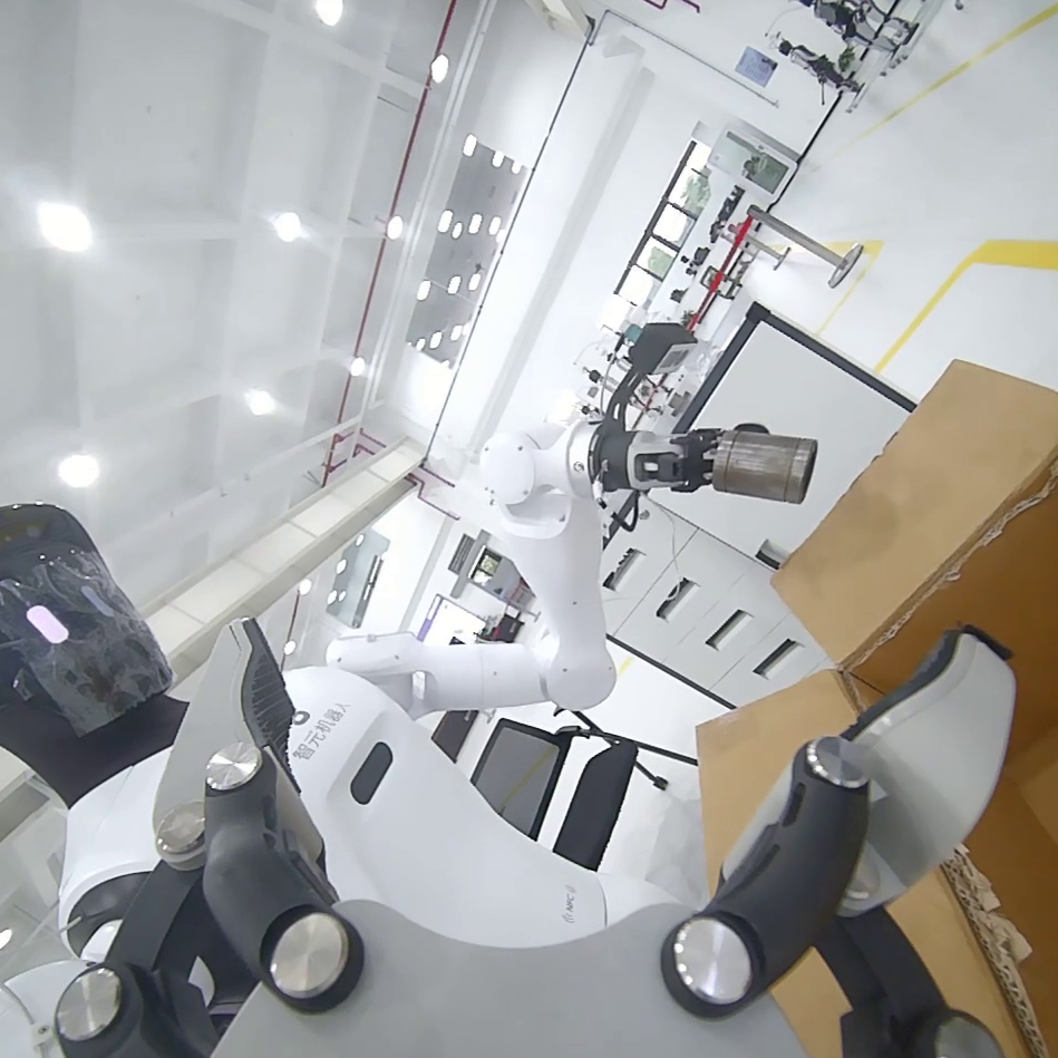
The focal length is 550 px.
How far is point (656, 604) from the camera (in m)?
1.114
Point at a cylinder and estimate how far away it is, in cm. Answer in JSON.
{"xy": [758, 464], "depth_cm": 43.5}
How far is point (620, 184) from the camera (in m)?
4.933
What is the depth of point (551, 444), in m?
0.560
